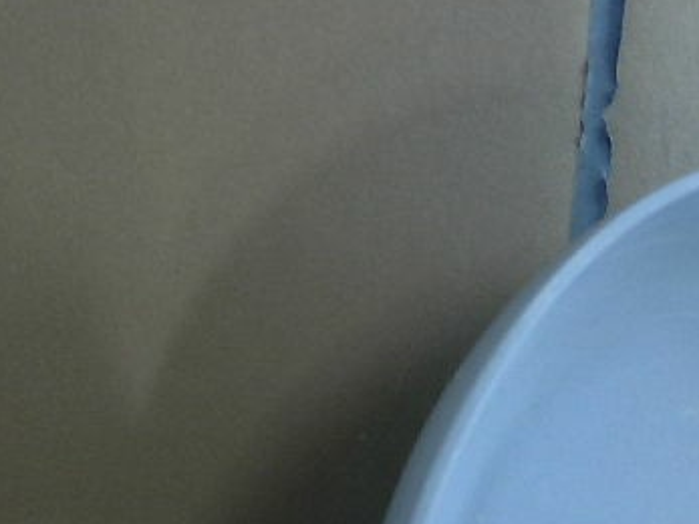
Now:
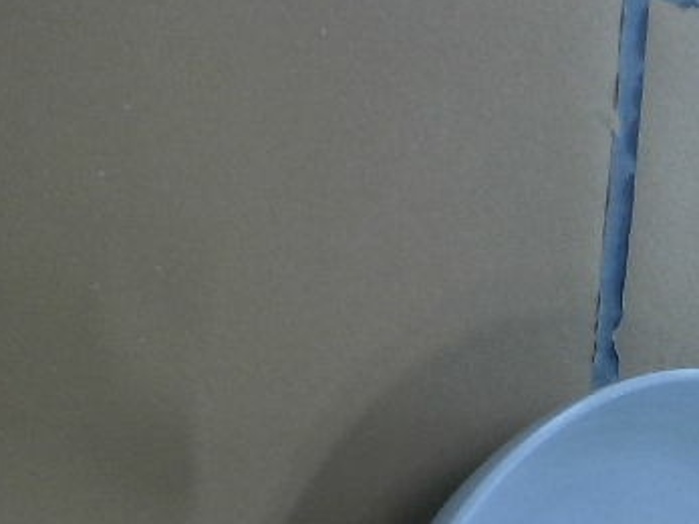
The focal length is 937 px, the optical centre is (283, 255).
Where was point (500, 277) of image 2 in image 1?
[459, 29]
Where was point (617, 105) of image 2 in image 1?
out of view
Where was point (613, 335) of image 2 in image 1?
[604, 113]
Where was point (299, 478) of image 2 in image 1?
[191, 274]
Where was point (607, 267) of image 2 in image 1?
[598, 26]
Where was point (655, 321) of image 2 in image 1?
[658, 99]
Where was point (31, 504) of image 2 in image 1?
out of view
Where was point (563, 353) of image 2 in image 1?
[540, 133]
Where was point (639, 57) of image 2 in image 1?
out of view
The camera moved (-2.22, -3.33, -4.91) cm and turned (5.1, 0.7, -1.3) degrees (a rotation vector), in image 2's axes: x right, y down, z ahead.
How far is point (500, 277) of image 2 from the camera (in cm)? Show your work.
In image 1: (459, 29)
Lens distortion: small
Without the rotation = (459, 29) rotated by (-5.1, -0.7, 1.3) degrees = (448, 120)
Parallax in y = 120 − 277 = -157 px
Pixels from centre = 120 − 255 = -135 px
Depth = (focal length × move down − pixels from centre × move ahead) / parallax = (937 × (-3.33) − (-135) × (-4.91)) / (-157) = (-3120.21 − 662.85) / (-157) = -3783.06 / (-157) = 24.1 cm
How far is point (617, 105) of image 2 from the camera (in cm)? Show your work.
In image 1: out of view, so can't triangulate
Depth by eye ≈ 26.1 cm
